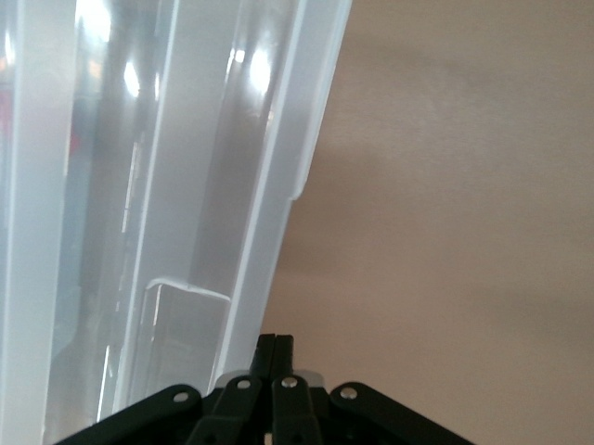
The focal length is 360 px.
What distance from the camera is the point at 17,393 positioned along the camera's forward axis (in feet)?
0.73

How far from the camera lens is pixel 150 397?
4.32 inches

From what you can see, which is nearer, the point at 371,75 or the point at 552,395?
the point at 371,75

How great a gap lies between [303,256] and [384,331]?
103mm

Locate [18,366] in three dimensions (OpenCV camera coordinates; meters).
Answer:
(-0.173, 0.088, 0.219)

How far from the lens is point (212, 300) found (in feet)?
0.81

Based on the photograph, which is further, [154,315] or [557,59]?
[557,59]

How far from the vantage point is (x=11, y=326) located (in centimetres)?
21.1

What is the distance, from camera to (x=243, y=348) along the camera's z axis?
0.17 meters

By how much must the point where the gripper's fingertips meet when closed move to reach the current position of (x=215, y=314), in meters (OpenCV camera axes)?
(-0.047, 0.003, 0.083)

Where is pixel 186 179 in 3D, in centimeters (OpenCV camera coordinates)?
(-7.9, -3.1, 24.9)

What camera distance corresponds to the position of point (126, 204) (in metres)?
0.25

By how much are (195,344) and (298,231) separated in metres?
0.13

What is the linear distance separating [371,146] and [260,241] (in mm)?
169

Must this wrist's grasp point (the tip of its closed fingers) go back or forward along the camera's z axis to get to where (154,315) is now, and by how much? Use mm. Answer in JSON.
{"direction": "forward", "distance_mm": 82}

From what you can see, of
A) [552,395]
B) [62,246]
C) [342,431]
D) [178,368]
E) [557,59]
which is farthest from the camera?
[552,395]

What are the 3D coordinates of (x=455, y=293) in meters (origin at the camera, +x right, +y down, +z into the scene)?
(0.138, 0.062, 0.317)

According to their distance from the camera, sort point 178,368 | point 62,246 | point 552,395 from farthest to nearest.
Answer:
point 552,395 > point 178,368 > point 62,246

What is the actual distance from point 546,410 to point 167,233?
14.56 inches

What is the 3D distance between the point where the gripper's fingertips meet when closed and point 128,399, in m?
0.15

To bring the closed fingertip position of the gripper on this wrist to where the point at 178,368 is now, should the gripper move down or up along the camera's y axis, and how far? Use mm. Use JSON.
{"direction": "down", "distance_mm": 40}

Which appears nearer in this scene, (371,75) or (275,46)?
(275,46)

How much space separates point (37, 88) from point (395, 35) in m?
0.24

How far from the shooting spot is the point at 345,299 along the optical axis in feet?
1.08

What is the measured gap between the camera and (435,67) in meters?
0.28

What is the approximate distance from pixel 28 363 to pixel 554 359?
41.1cm

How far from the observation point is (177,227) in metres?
0.25
